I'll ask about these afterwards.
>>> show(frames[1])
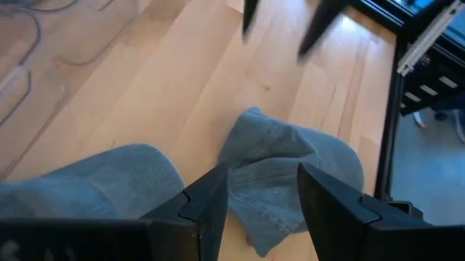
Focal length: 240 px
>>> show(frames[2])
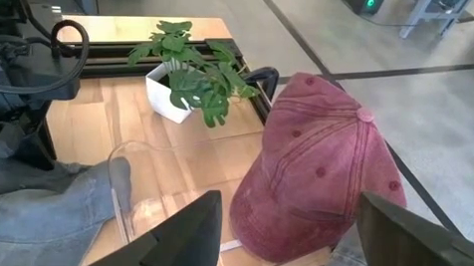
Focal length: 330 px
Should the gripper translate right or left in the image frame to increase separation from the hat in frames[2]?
left
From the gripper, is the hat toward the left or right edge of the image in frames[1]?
left
